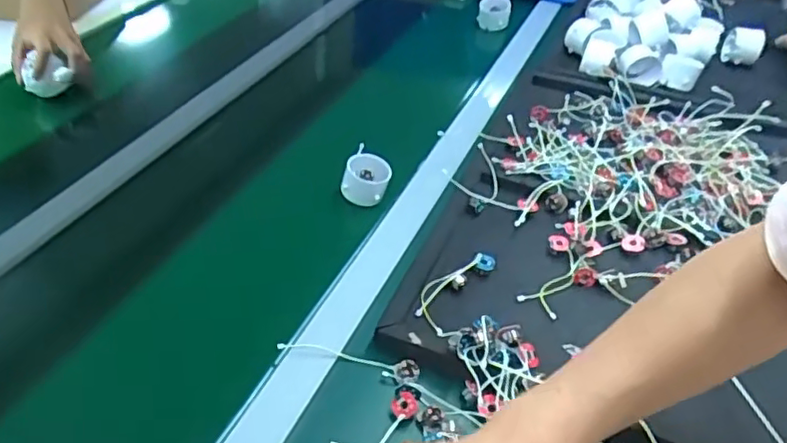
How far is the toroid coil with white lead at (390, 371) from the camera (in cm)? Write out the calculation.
Opposite edges: (278, 350), (419, 373)
Real span ~ 12.1 cm
Span in the image = sqrt((419 - 278)**2 + (373 - 350)**2) = 143 px
Focal length ~ 610 px
Depth = focal length * real span / span in the image = 610 * 12.1 / 143 = 51.6 cm
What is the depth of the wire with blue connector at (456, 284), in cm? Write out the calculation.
Opposite edges: (484, 253), (437, 336)
Real span ~ 8.8 cm
Span in the image = sqrt((484 - 437)**2 + (336 - 253)**2) = 95 px
Depth = focal length * real span / span in the image = 610 * 8.8 / 95 = 56.5 cm
